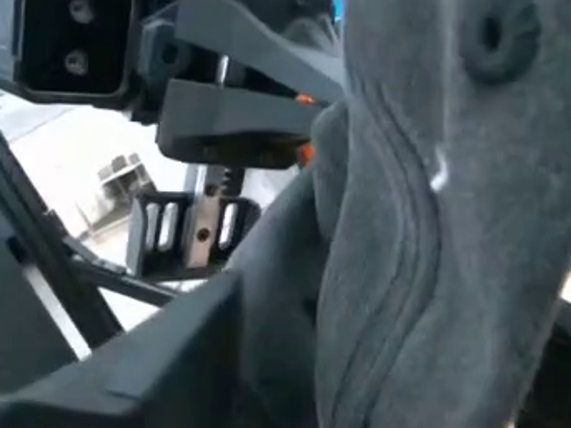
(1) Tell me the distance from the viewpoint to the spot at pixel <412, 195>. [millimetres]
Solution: Approx. 73 millimetres.
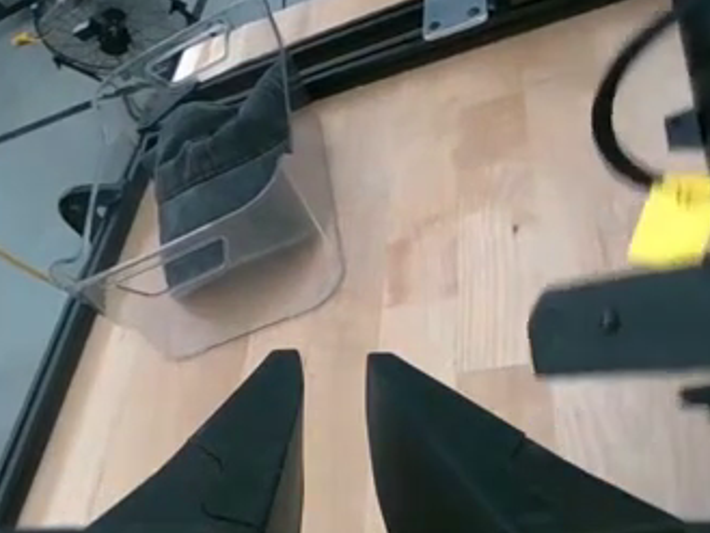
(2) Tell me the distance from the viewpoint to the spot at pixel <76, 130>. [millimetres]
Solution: Approx. 2983 millimetres.
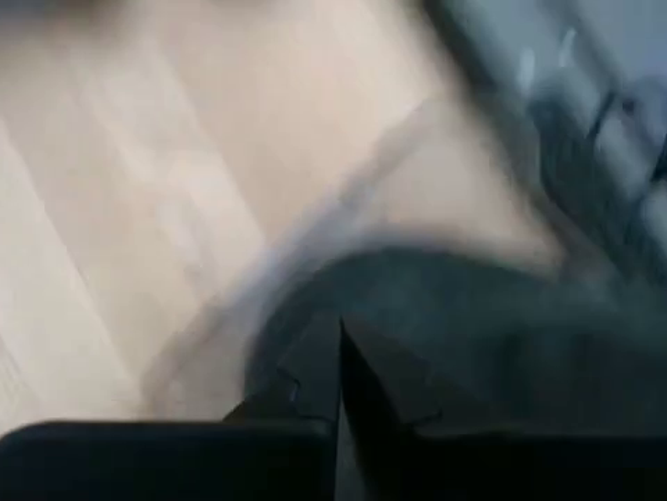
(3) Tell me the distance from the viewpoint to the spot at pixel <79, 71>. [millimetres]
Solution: Approx. 239 millimetres.
